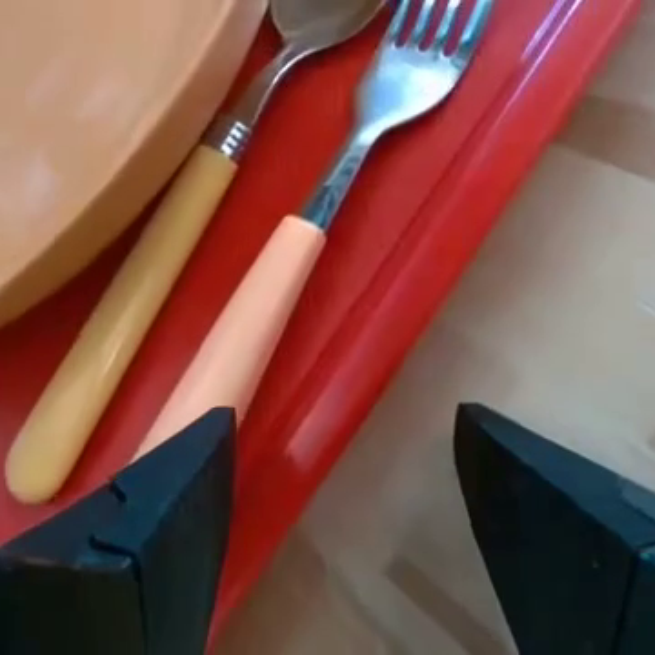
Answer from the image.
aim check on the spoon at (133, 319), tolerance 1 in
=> Nope.
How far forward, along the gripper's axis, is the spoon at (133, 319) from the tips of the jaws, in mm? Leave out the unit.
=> 40
